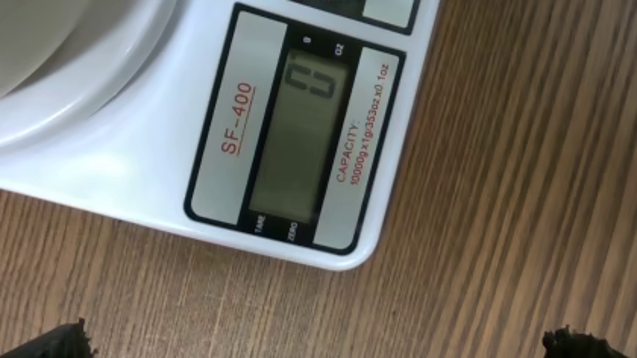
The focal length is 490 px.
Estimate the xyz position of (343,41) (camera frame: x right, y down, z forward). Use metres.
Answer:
(0.008, -0.043, 0.154)

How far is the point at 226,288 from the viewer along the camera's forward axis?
0.575ft

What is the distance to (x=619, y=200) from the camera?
17.1 cm

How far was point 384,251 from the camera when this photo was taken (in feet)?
0.57

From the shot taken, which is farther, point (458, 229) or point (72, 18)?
point (458, 229)

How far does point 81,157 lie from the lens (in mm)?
151

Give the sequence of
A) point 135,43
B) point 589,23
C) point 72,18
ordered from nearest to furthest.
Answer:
1. point 72,18
2. point 135,43
3. point 589,23

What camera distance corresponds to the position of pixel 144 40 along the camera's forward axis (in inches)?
5.56

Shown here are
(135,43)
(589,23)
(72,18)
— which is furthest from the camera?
(589,23)

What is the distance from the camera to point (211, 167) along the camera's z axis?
15.3 cm

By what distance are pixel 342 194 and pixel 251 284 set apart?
0.160 ft

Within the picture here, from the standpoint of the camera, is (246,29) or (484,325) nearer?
(246,29)

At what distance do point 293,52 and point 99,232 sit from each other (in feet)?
0.31

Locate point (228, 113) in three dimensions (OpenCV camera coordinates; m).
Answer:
(-0.028, -0.020, 0.152)

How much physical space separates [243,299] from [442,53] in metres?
0.11

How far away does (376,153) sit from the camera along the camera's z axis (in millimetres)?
156

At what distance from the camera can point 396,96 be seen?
0.16 m

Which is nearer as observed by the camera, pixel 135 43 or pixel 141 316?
pixel 135 43

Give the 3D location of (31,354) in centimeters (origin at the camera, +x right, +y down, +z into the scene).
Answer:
(-4.6, 2.8, 8.0)

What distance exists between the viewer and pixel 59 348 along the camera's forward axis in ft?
0.28

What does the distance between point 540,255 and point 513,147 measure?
4.0cm

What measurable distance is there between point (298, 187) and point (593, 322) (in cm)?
11.8
